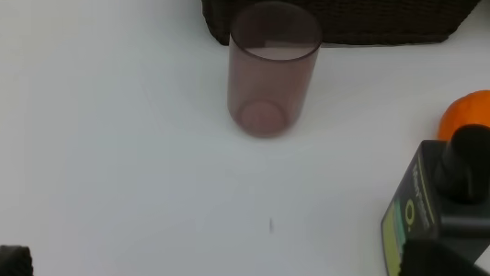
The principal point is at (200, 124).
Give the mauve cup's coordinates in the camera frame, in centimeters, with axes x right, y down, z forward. (5.1, -3.8, 39.9)
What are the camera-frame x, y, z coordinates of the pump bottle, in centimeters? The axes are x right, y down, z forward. (13.0, 4.8, 30.5)
